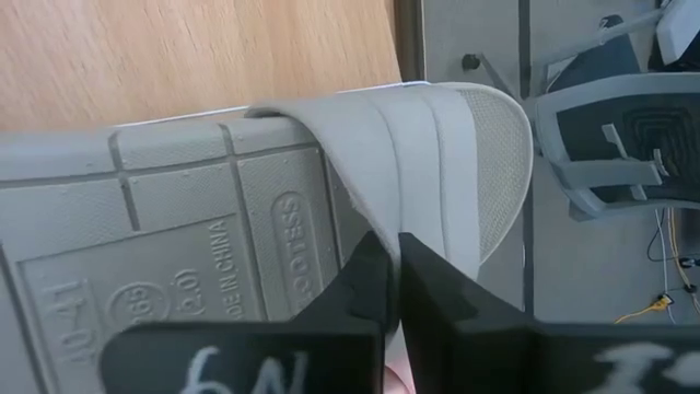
The camera is separated from the surface at (662, 282) by 240.9 centimetres.
As the crow flies, the surface at (662, 282) to the strap near (410, 164) is 318.0 centimetres.
Straight-line distance, the surface at (63, 184) to the surface at (58, 224): 0.9 centimetres.
The estimated depth of the strap near (410, 164) from the camera is 11.3 centimetres.
The nearer to the camera, of the surface at (536, 199) and the surface at (63, 184), is the surface at (63, 184).
Straight-line distance, the surface at (450, 277) to the surface at (43, 224): 8.7 centimetres.
